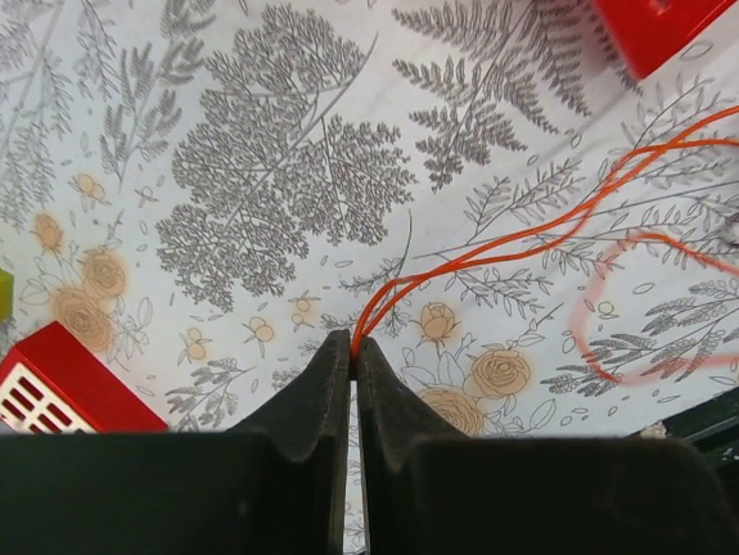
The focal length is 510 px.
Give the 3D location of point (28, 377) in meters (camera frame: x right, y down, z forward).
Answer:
(-0.195, 0.057, 0.281)

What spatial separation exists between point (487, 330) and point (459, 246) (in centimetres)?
4.4

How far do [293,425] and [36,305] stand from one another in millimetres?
295

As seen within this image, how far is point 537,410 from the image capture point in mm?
245

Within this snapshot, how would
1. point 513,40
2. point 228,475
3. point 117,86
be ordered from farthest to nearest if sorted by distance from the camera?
point 117,86 > point 513,40 > point 228,475

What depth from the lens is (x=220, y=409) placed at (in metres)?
0.299

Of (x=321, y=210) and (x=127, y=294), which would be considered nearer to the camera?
(x=321, y=210)

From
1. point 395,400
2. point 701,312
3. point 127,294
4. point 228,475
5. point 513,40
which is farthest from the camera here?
point 127,294

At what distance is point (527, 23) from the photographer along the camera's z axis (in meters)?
0.183

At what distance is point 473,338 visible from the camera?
0.239 meters

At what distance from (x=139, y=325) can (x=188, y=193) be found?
0.093 metres

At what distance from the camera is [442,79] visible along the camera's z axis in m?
0.197

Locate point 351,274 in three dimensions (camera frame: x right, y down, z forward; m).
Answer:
(-0.009, -0.001, 0.241)

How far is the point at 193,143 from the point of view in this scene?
0.767 feet

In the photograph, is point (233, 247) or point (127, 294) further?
point (127, 294)

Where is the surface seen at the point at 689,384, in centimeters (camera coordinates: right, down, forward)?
(14.1, 4.7, 22.1)

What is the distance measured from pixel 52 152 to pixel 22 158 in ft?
0.070

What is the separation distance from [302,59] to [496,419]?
191 millimetres

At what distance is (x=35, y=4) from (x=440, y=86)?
18.9 centimetres

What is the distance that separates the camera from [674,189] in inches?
7.58

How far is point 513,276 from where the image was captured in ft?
0.728

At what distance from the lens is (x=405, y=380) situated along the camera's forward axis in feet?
0.339

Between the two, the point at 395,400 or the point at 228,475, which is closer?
the point at 228,475
